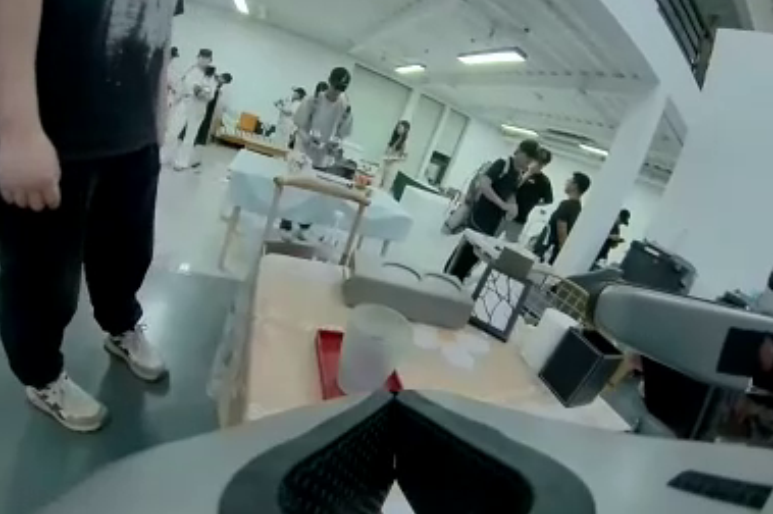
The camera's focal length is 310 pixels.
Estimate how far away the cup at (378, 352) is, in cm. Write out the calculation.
Physical span: about 6.6 cm
Edge pixels: (344, 344), (401, 358)
Span in pixels = sqrt((401 - 344)^2 + (358 - 344)^2) = 59 px
Depth = focal length * physical span / span in pixels = 310 * 6.6 / 59 = 34.7 cm
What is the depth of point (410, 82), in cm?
485.4
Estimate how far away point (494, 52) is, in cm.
293.9
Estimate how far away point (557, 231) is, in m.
2.766
